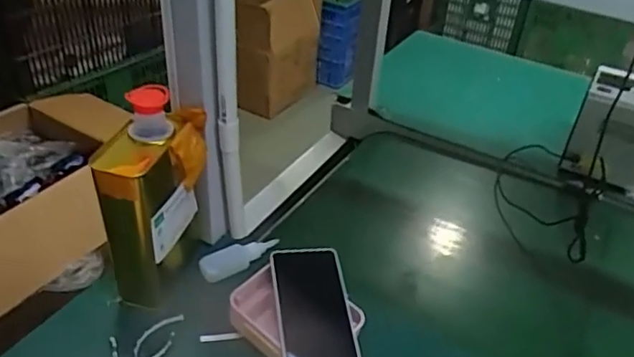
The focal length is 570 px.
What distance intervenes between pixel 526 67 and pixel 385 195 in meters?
0.491

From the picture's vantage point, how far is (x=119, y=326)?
2.087ft

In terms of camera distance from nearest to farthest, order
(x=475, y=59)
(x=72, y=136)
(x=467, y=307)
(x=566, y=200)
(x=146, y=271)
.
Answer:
(x=146, y=271), (x=467, y=307), (x=566, y=200), (x=475, y=59), (x=72, y=136)

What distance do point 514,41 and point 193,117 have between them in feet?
7.851

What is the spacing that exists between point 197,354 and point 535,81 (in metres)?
0.910

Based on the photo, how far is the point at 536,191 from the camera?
895mm

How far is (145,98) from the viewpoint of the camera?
611mm

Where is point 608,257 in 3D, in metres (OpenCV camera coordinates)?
(0.417, 0.113, 0.814)

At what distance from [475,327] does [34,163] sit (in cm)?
117.7

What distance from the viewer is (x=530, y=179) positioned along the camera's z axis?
93.0 centimetres

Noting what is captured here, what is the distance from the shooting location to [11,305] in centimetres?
121.6

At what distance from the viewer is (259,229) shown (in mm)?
901

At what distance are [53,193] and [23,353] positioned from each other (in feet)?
2.881

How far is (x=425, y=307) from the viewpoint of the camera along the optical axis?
719 millimetres

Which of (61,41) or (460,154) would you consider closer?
(460,154)

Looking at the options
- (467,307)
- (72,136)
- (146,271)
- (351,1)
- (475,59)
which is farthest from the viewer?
(351,1)

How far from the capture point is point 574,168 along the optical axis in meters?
0.909

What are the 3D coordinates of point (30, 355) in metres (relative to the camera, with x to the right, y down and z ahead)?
(-0.300, 0.185, 0.596)

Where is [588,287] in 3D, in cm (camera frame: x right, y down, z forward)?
(33.8, 13.5, 70.9)

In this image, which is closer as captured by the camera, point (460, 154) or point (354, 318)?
point (354, 318)

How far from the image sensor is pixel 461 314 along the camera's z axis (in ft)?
2.310

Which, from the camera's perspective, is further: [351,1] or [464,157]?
[351,1]

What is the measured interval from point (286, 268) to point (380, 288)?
6.39 inches
